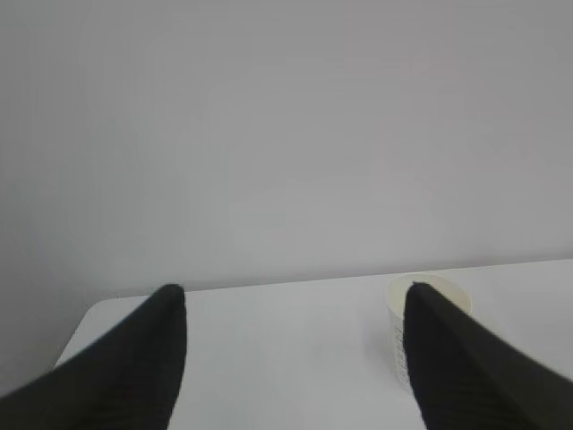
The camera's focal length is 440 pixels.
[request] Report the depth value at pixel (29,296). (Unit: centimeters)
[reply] Roughly 71 centimeters.
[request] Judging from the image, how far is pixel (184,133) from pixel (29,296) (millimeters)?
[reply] Roughly 392 millimeters.
